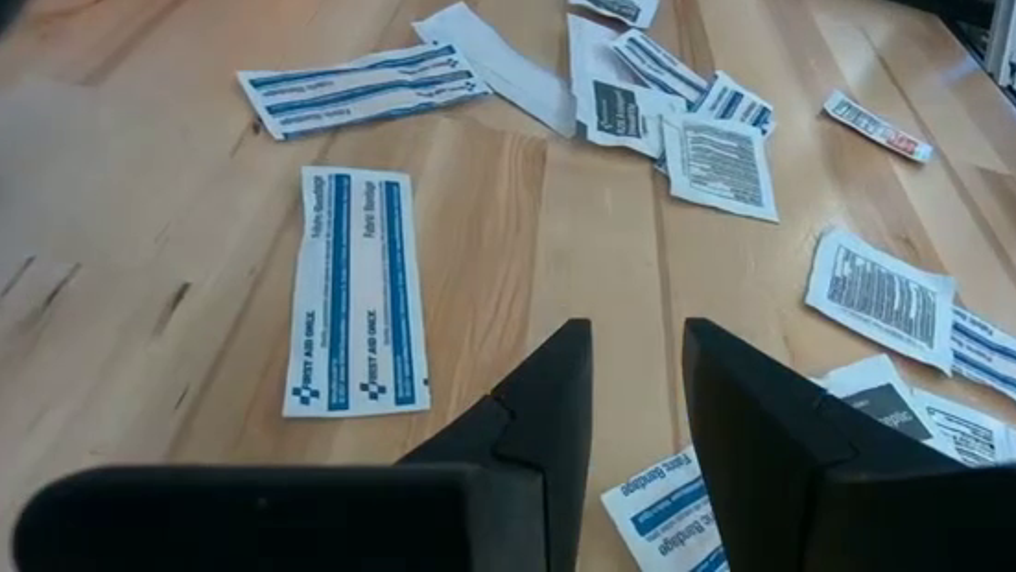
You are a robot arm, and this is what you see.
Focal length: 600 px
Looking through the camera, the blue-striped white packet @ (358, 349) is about 16.0 cm away.
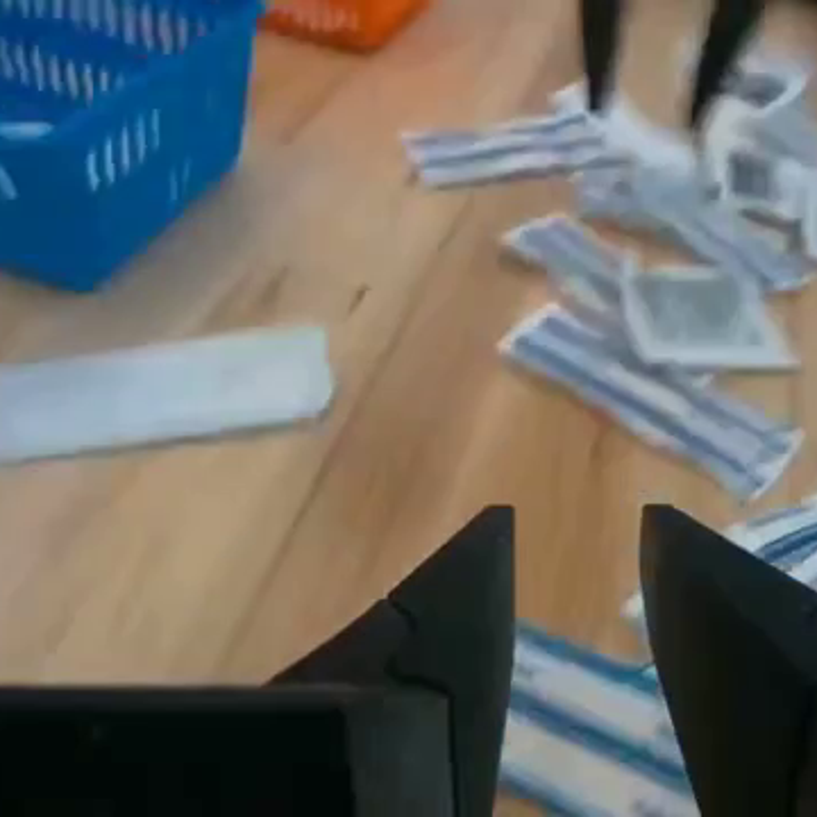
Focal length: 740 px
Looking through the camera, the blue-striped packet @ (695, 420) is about 21.7 cm away.
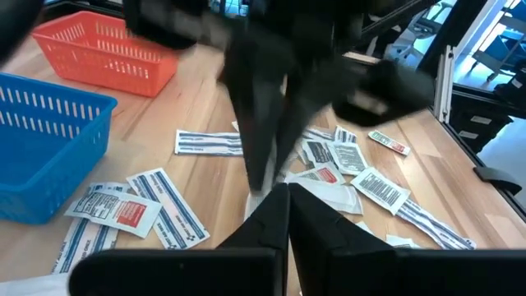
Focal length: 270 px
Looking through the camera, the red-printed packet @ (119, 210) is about 21.3 cm away.
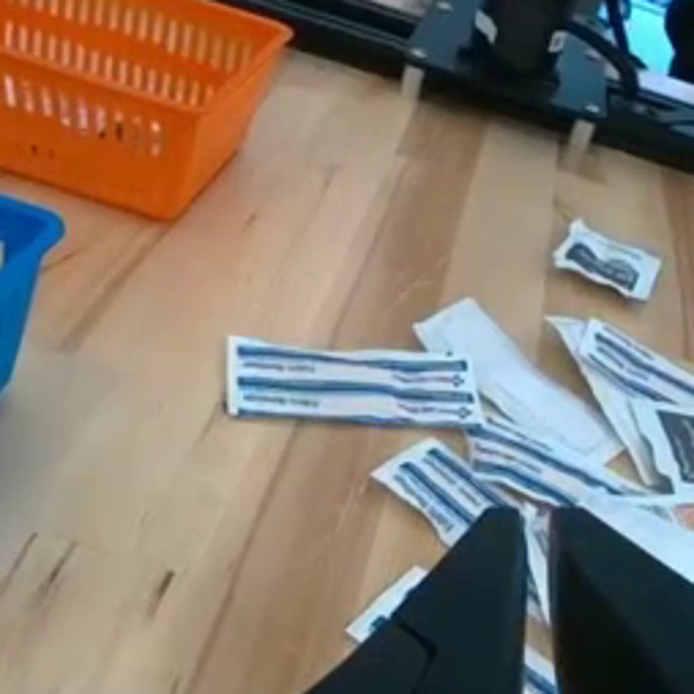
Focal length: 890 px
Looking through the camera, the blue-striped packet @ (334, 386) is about 31.2 cm away.
